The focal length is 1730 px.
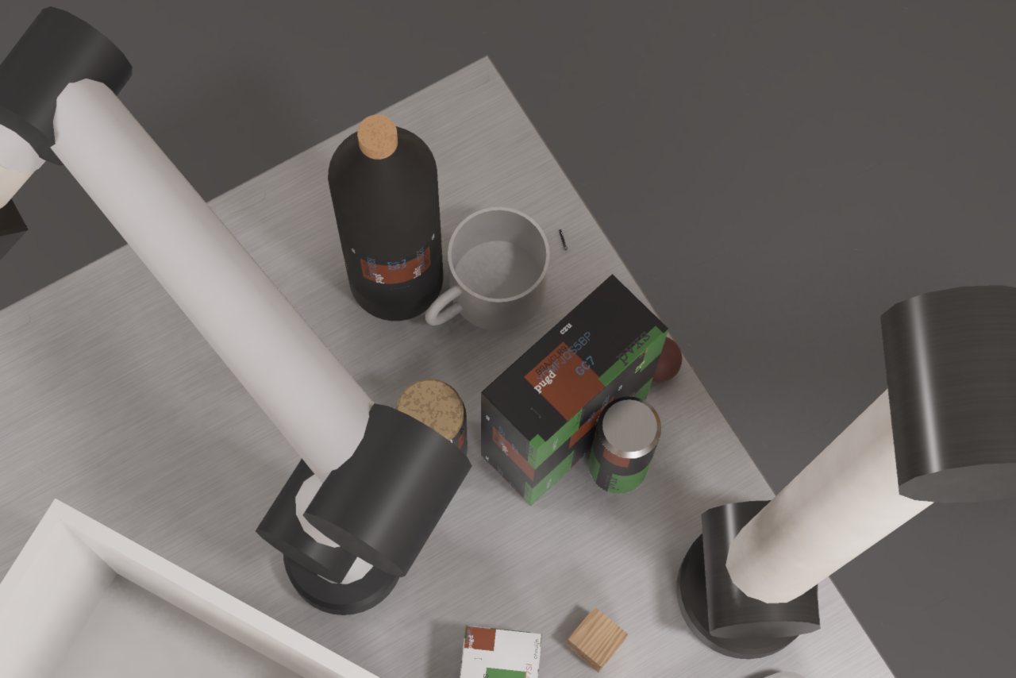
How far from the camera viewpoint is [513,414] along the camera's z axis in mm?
1361

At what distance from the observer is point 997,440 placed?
90.1 centimetres

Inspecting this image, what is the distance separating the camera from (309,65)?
8.488 feet

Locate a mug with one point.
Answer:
(494, 271)

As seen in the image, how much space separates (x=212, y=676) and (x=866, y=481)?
26.46 inches

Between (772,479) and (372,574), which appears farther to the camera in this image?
(772,479)

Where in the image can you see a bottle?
(388,218)

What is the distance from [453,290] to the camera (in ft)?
5.018

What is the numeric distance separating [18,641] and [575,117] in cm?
142.4

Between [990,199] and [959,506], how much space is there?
468mm

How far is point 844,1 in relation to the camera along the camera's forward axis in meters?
2.635

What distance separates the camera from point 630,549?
5.014 ft

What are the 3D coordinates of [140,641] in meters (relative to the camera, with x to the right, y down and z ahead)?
(-0.318, 0.261, 1.493)

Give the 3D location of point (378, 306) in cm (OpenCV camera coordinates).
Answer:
(-11.7, -2.9, 156.2)

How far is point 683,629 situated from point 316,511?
0.507 metres

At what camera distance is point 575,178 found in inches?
99.81

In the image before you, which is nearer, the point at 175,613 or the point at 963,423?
the point at 963,423

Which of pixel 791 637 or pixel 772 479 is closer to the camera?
pixel 791 637

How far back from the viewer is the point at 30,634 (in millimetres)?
1372
